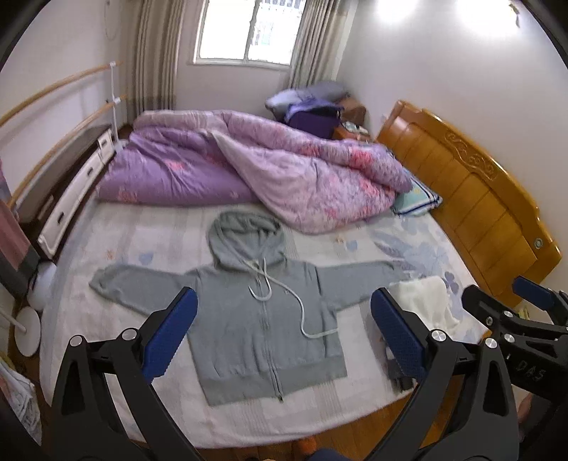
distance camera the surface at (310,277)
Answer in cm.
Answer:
78.0 centimetres
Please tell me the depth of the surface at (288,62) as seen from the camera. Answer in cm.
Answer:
254.2 centimetres
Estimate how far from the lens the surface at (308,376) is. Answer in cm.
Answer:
52.0 centimetres
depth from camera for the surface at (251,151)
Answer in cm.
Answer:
97.5 centimetres
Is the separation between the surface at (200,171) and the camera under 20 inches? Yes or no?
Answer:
no
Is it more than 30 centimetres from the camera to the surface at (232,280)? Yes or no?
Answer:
yes
